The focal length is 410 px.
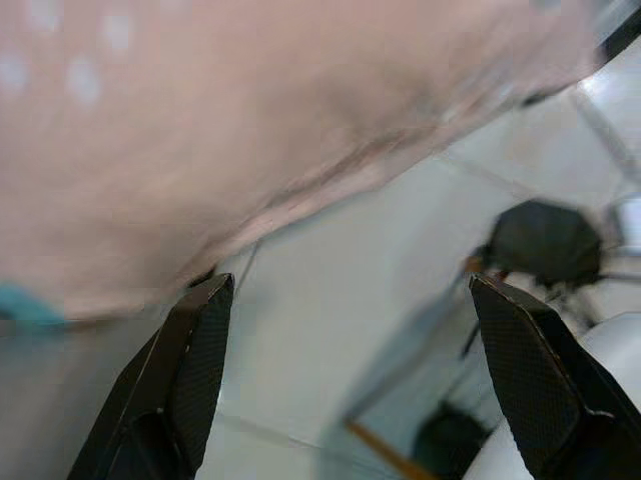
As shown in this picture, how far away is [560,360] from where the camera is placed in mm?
75

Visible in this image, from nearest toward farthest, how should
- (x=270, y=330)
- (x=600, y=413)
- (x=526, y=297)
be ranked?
(x=600, y=413), (x=526, y=297), (x=270, y=330)

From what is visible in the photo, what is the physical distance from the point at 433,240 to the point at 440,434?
0.409 metres

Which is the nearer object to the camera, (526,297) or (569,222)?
(526,297)

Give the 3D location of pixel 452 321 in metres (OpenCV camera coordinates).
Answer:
(0.269, 0.176, 0.822)

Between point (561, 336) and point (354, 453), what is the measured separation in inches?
33.36

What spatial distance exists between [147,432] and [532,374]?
0.241 ft

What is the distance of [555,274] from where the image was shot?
0.810 meters

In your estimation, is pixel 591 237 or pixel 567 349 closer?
pixel 567 349

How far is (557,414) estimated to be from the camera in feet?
0.242

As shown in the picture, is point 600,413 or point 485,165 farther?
point 485,165

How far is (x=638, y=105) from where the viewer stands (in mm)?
854

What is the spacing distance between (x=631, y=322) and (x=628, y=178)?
659 millimetres

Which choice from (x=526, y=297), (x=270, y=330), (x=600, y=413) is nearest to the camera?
(x=600, y=413)

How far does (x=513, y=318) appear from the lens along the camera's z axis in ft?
0.295

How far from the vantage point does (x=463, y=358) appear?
83.0 cm

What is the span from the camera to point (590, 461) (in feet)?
0.228

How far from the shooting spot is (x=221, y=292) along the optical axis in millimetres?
100

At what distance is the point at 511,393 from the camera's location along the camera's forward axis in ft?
0.298

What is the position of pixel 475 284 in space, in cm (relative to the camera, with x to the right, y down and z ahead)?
(4.4, 1.4, 11.6)

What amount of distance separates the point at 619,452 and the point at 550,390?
0.042 feet

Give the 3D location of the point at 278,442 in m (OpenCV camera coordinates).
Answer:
(-0.081, 0.407, 0.791)

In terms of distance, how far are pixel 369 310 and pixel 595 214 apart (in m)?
0.520
